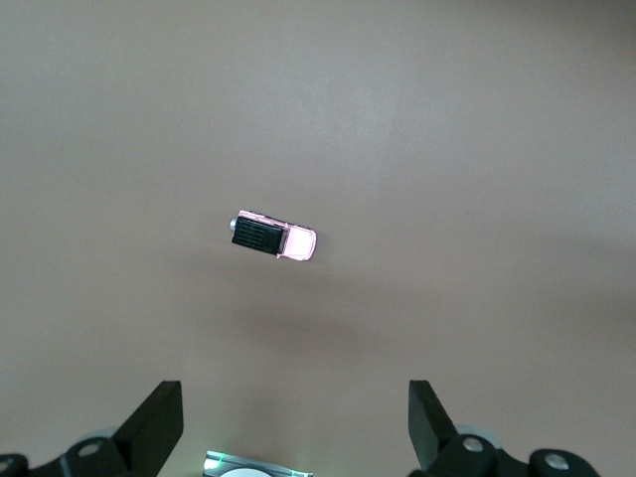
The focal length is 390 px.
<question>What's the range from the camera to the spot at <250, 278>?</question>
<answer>approx. 63.2 cm</answer>
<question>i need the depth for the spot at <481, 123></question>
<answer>approx. 57.8 cm</answer>
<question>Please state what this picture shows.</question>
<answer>The picture shows a small pink and black toy vehicle on a plain greyish surface, with the two dark jaws of a gripper visible at the lower edge.</answer>
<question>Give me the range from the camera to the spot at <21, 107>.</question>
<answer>approx. 59.6 cm</answer>
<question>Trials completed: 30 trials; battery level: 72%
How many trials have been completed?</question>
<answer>30 trials have been completed.</answer>
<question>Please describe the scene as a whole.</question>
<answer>A small toy vehicle with a pink body and a black section rests on a plain, greyish surface. Two dark gripper jaws extend into view from the lower left and lower right corners. Between them, at the bottom edge, part of another object with a dark surface, a pale rounded area and teal highlights is visible.</answer>
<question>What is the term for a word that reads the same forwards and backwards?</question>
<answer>Such a word is called a palindrome.</answer>
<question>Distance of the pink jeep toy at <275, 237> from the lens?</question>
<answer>approx. 57.3 cm</answer>
